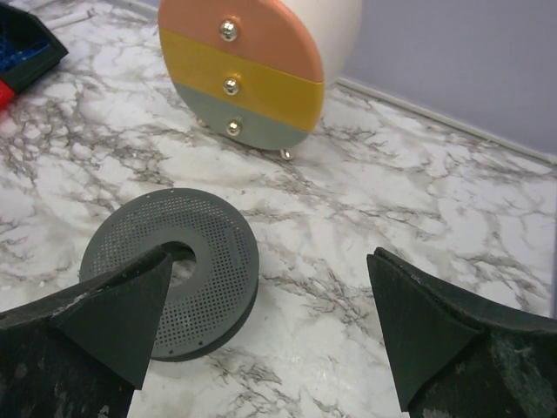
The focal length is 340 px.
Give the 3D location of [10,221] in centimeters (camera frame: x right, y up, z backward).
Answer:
(-37.7, -1.4, -47.0)

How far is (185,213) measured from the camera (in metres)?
0.418

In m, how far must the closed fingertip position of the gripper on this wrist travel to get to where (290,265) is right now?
0.325

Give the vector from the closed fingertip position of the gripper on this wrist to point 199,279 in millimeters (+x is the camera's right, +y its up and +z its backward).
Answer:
(-86, -56, -233)

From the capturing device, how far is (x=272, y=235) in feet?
1.601

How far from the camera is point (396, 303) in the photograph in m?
0.113

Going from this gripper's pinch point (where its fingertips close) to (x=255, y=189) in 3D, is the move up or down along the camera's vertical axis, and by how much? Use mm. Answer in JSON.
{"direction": "up", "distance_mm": 53}

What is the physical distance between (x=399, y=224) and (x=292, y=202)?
164 mm

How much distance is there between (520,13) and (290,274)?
478mm

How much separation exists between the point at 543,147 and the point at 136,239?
0.685 metres

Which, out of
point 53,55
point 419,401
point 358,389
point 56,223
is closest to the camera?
point 419,401

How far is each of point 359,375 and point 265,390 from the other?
0.373ft

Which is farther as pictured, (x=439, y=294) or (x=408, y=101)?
(x=408, y=101)

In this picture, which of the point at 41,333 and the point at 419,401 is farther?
the point at 419,401

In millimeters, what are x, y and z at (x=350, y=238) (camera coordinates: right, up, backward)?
(100, -39, -494)

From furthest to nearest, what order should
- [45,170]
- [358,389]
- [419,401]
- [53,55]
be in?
[53,55] → [45,170] → [358,389] → [419,401]

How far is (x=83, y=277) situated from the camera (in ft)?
1.223

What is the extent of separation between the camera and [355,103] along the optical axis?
628mm

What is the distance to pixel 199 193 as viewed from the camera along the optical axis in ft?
1.423

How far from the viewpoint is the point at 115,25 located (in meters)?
0.687

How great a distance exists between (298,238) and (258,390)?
20.1cm

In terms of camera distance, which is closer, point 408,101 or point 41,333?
point 41,333

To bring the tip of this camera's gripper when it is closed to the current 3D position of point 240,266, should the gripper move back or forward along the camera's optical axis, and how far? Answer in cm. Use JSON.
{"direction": "forward", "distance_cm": 24.4}

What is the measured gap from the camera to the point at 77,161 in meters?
0.525

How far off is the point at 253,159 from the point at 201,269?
224 mm

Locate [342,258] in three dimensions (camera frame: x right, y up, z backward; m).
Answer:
(0.086, -0.065, -0.479)

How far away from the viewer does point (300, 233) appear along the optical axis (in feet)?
1.616
